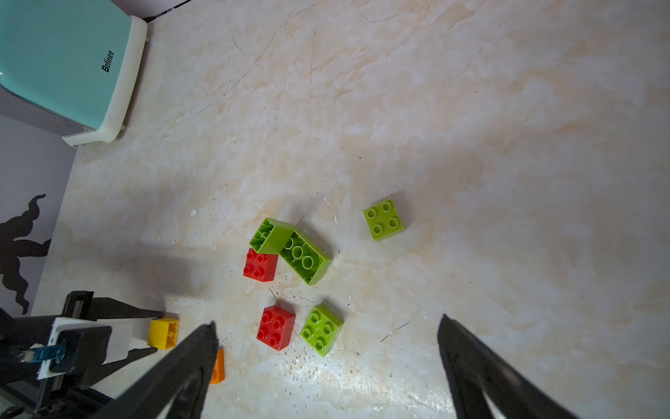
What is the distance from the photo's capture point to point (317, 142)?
1.011ft

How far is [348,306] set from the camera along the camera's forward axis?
24.9 cm

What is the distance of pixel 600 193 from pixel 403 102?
188mm

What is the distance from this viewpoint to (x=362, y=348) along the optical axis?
0.772ft

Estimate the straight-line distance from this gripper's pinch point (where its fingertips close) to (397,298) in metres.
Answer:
0.16

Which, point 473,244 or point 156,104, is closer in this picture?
point 473,244

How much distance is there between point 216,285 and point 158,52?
0.51 metres

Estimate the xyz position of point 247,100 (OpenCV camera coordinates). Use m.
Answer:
(-0.127, -0.151, 0.376)

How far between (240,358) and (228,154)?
264 mm

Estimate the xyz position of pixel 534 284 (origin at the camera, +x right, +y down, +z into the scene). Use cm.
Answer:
(17.4, 6.4, 19.6)

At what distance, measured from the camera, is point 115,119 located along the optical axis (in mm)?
475

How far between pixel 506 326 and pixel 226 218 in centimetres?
33.7

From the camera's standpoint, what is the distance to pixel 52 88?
400 millimetres

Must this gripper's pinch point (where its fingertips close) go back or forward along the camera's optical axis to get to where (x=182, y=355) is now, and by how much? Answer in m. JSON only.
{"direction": "back", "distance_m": 0.020}

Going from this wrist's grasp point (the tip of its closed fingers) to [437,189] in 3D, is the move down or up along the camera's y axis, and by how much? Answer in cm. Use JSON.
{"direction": "up", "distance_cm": 6.2}

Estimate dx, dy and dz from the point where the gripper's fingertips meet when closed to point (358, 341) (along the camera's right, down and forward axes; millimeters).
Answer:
(31, 82, 143)

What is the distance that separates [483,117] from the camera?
238 mm

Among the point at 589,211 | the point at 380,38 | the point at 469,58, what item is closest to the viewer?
the point at 589,211

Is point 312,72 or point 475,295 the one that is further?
point 312,72

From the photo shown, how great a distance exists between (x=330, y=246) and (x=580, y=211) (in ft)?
0.74

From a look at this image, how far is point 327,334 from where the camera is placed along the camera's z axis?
229 millimetres

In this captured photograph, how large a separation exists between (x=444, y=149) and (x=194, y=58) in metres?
0.48

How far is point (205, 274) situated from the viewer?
0.33 meters

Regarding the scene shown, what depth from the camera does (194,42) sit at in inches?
18.46

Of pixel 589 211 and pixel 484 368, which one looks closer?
pixel 484 368

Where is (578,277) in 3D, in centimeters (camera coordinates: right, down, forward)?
(20.0, 5.6, 18.7)

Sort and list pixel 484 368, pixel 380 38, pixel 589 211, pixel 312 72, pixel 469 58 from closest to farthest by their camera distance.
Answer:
1. pixel 484 368
2. pixel 589 211
3. pixel 469 58
4. pixel 380 38
5. pixel 312 72
